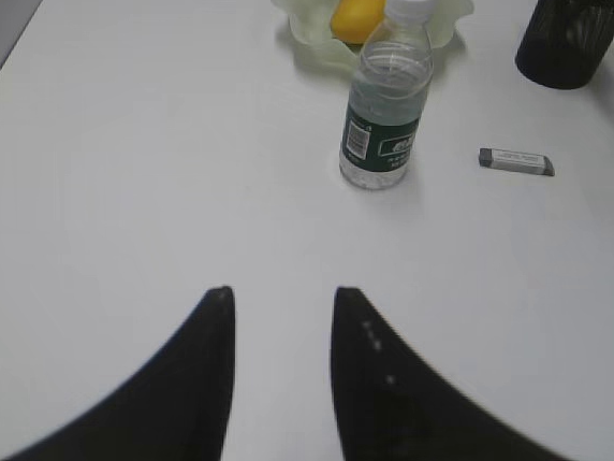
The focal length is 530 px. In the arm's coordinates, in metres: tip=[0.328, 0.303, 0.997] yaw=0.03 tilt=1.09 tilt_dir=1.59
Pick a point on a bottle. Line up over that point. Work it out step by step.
Bottle: pixel (391, 82)
Where the gripper would land: below the picture
Error right in the picture ~ 0.085 m
Error up in the picture ~ 0.250 m
Picture right, in the arm's axes = (cos(yaw), sin(yaw)) = (cos(0.03), sin(0.03)) = (1.000, 0.030)
Picture up, in the arm's axes = (-sin(yaw), cos(yaw)) = (-0.030, 1.000)
Move = error right * picture right + error up * picture up = 0.085 * (1.000, 0.030) + 0.250 * (-0.030, 1.000) = (0.078, 0.253) m
Target = tip + move = (0.328, 0.303) + (0.078, 0.253) = (0.406, 0.556) m
Length of the move = sqrt(0.078**2 + 0.253**2) = 0.265 m
Lined up before moving (within 0.02 m)? 0.265 >= 0.02, so no
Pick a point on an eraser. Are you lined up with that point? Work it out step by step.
Eraser: pixel (496, 159)
Where the gripper would land: below the picture
Error right in the picture ~ 0.199 m
Error up in the picture ~ 0.273 m
Picture right, in the arm's axes = (cos(yaw), sin(yaw)) = (cos(0.03), sin(0.03)) = (1.000, 0.030)
Picture up, in the arm's axes = (-sin(yaw), cos(yaw)) = (-0.030, 1.000)
Move = error right * picture right + error up * picture up = 0.199 * (1.000, 0.030) + 0.273 * (-0.030, 1.000) = (0.191, 0.279) m
Target = tip + move = (0.328, 0.303) + (0.191, 0.279) = (0.519, 0.582) m
Length of the move = sqrt(0.191**2 + 0.279**2) = 0.338 m
Lined up (within 0.02 m)? 0.338 >= 0.02, so no
